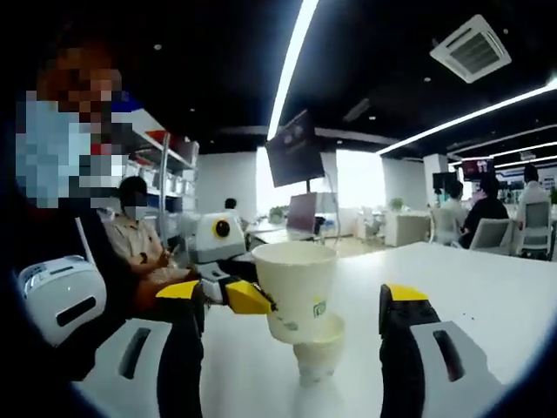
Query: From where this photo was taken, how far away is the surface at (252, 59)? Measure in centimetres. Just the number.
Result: 178
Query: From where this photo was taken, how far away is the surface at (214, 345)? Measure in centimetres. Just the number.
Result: 28
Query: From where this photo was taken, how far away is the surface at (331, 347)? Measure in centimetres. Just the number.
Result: 16
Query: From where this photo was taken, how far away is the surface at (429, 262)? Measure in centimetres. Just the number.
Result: 63
